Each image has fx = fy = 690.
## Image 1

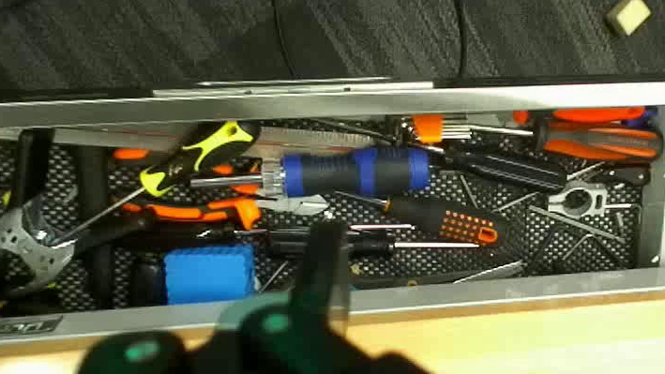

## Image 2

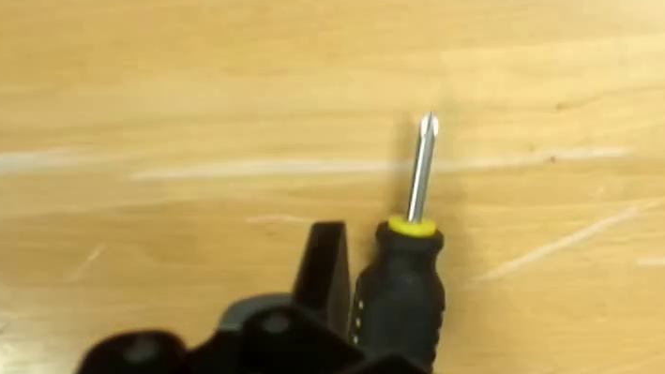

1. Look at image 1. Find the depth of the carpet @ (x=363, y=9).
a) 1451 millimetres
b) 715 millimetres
a
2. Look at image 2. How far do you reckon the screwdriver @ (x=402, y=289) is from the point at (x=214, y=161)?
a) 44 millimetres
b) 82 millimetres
b
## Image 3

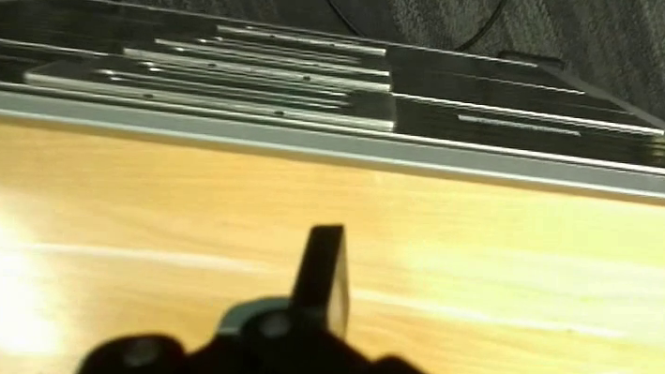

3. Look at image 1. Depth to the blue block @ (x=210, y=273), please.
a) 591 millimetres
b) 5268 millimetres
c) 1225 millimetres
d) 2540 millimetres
a
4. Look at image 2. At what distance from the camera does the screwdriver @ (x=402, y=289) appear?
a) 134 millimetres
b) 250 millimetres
b
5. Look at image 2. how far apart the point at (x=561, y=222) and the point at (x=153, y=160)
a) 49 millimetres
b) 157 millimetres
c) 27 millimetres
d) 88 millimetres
b
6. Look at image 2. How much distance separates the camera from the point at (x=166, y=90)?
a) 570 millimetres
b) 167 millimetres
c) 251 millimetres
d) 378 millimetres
c
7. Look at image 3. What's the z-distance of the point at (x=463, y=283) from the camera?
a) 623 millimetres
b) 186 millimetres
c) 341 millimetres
c
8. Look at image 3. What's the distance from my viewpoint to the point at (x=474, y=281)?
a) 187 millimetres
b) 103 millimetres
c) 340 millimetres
c
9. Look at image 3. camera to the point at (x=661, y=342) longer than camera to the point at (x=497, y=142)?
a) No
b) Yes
a
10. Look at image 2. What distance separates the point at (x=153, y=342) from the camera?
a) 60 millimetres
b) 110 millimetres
b
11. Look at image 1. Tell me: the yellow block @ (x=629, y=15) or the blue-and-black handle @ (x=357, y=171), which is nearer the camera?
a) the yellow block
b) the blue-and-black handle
b
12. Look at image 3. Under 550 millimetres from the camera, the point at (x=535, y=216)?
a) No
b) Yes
b
